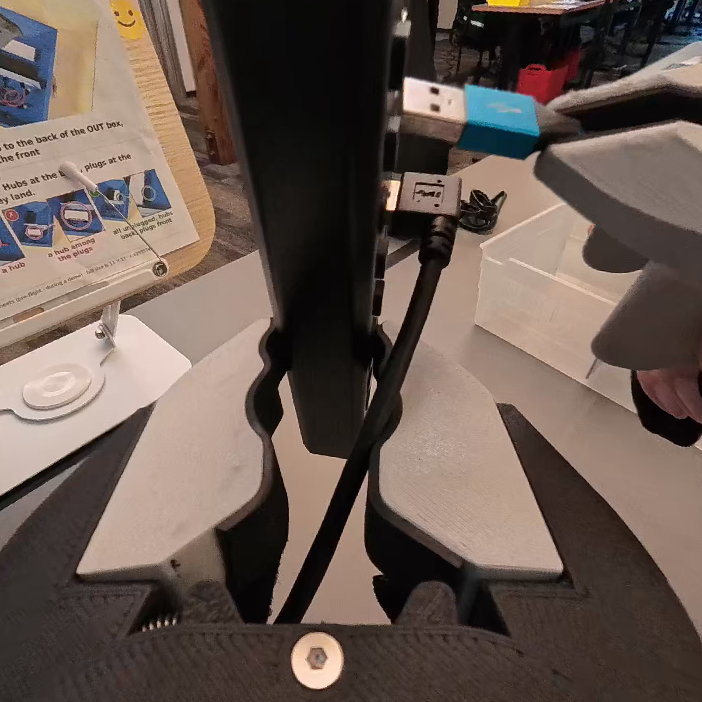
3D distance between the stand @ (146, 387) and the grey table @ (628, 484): 446 mm
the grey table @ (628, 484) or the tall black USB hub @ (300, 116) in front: The tall black USB hub
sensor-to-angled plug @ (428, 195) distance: 106 mm
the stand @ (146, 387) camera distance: 434 mm
